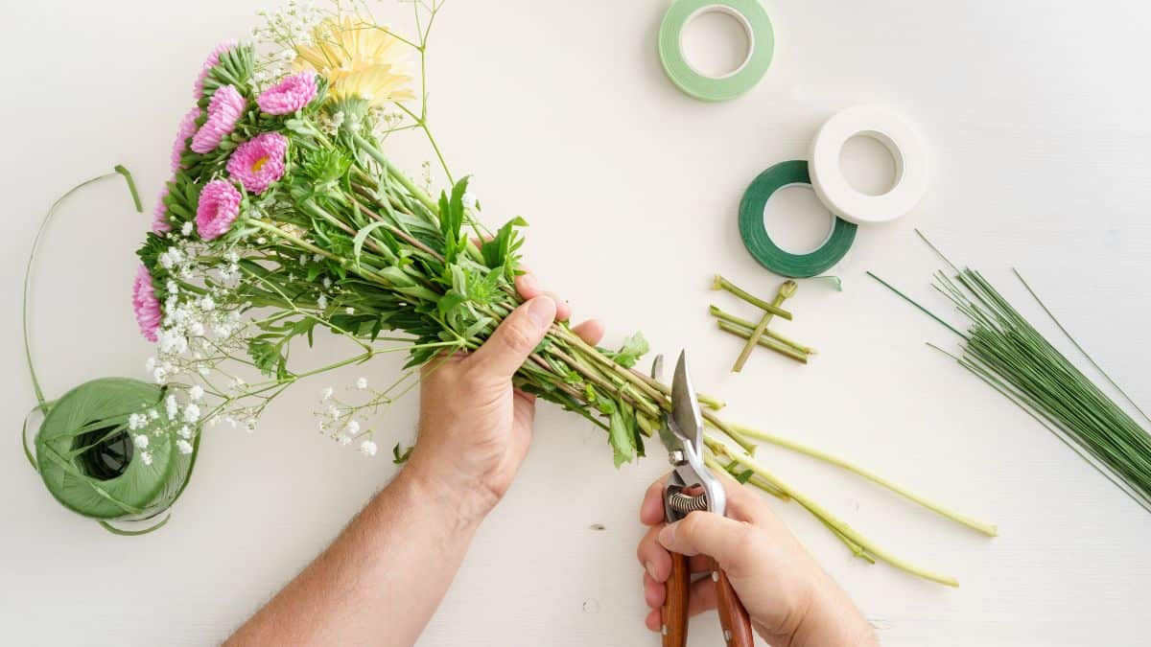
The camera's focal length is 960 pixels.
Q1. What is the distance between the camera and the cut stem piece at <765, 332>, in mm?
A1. 616 mm.

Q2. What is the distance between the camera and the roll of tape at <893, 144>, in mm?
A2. 609 mm.

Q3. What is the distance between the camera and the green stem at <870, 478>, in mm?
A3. 606 mm.

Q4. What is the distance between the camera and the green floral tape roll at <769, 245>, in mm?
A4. 614 mm.

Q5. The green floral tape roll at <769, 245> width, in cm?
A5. 7.4 cm.

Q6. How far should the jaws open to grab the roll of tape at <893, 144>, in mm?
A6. 77 mm.

